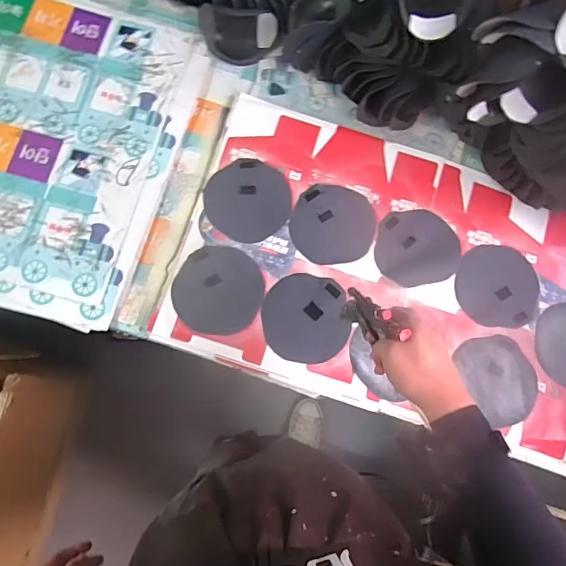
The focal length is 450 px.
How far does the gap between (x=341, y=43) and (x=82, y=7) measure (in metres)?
0.506

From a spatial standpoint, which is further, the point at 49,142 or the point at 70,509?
the point at 70,509

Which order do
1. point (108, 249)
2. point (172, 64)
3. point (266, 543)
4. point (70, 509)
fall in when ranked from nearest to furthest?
point (266, 543)
point (108, 249)
point (172, 64)
point (70, 509)

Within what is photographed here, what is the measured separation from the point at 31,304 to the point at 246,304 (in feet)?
1.147

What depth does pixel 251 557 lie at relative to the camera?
40.1cm

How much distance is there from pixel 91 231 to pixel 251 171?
29.5 cm

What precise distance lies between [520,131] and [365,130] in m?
0.269

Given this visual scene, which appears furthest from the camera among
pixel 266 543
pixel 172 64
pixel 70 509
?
pixel 70 509

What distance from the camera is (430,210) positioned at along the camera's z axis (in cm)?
83.2

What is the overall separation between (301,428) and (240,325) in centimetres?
80.5

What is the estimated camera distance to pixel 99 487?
159.9cm

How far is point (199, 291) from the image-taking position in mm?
763

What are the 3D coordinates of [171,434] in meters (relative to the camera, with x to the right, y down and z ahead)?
(-0.425, 0.575, 1.730)

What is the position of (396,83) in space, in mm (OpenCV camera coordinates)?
(194, -342, 780)

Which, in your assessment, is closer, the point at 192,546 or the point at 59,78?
the point at 192,546

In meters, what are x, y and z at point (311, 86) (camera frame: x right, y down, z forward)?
(0.055, -0.377, 0.873)

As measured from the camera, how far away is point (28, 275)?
74.8 cm

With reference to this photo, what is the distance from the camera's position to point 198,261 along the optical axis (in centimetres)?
77.4

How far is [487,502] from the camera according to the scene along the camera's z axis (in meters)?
0.427

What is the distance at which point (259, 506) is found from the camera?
0.444 metres

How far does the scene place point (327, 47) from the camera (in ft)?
2.719

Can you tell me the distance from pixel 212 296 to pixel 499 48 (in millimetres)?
580

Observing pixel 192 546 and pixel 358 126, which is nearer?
pixel 192 546
